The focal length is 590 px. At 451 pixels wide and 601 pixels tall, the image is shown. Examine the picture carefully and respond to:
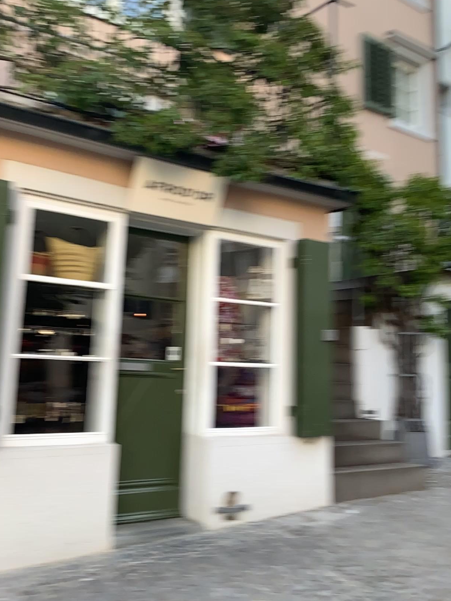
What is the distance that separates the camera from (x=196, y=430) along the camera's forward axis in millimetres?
4562

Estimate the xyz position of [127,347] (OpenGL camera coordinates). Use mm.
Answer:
(-761, -360, -4593)

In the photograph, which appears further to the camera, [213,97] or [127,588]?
[213,97]

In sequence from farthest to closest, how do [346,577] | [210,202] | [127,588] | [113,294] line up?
[210,202] > [113,294] > [346,577] > [127,588]

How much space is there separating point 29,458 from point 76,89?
2396mm

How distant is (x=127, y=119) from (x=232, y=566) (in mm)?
2992

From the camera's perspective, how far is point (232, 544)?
4.06 meters

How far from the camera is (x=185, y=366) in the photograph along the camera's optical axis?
4.75 m

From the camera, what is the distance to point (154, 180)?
14.4 ft

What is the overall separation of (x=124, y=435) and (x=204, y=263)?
1471 millimetres

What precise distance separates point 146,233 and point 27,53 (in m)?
1.57

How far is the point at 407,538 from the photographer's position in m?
4.26

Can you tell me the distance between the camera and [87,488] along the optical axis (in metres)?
4.00

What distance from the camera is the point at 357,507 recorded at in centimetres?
494

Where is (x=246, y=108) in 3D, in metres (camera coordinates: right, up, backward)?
(0.16, 1.44, -4.42)

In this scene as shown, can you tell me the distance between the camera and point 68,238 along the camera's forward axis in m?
4.22

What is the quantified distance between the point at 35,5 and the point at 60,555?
3622mm

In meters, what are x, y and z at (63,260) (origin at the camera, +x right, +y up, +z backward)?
(-1.14, 0.28, -4.16)

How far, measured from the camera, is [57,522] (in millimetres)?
3845

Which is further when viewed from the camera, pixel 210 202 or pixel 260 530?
pixel 210 202

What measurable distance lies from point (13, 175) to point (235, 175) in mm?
1596

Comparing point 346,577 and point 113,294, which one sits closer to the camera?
point 346,577

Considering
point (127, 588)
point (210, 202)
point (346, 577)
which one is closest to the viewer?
point (127, 588)
